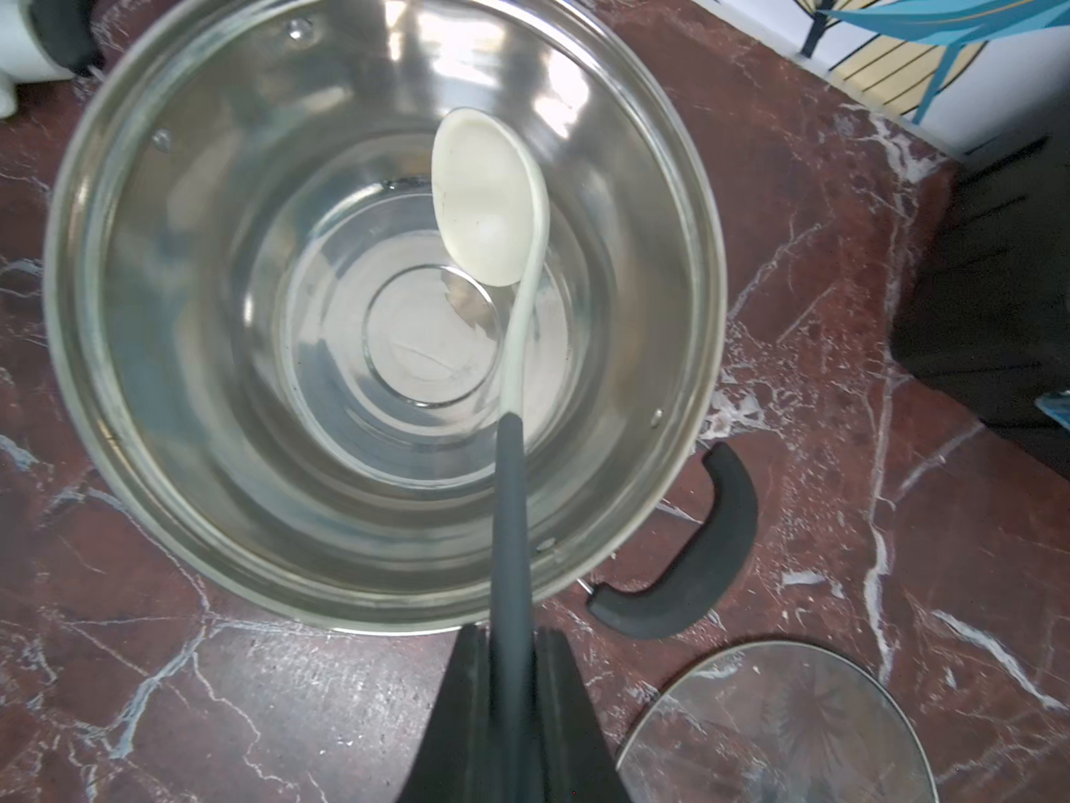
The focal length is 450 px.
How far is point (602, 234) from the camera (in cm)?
24.5
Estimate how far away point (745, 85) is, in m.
0.345
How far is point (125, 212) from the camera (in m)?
0.178
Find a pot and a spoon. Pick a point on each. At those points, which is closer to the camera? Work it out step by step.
Pot: at (131, 348), depth ≈ 17.9 cm
Spoon: at (485, 201), depth ≈ 21.9 cm
Comparison: 17.9 < 21.9
Closer: pot
